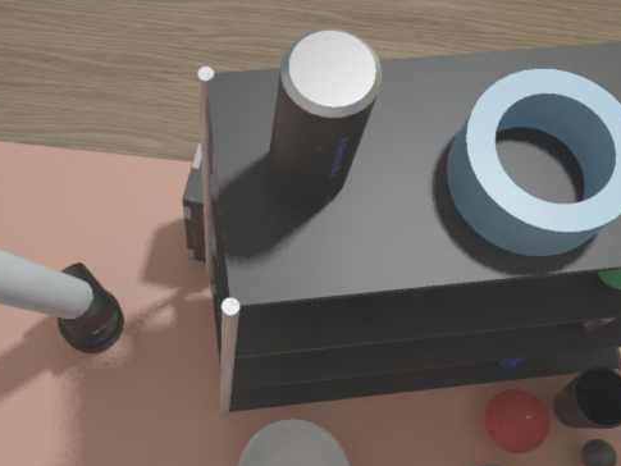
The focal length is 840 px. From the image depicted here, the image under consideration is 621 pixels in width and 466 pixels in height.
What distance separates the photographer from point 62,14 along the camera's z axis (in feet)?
6.562

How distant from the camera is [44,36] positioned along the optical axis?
6.481 feet

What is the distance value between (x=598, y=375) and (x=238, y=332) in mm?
504

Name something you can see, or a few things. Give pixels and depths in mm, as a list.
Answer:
- cup [594,400]: 1036 mm
- ball [598,456]: 991 mm

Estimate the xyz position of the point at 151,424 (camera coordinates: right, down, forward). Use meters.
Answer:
(-0.187, 0.225, 0.985)

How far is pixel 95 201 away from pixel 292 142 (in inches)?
25.82

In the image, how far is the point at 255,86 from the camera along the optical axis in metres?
0.577

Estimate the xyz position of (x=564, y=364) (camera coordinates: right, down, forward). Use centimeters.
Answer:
(31.0, 16.1, 105.5)

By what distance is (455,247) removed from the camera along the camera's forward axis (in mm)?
553

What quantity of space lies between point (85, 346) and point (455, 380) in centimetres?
44.5

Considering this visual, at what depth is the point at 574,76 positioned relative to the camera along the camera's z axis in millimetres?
549

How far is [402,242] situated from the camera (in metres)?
0.550

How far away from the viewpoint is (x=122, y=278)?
1.039m

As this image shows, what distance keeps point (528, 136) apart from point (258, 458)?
0.547 metres

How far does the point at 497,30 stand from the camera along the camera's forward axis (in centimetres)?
210.9
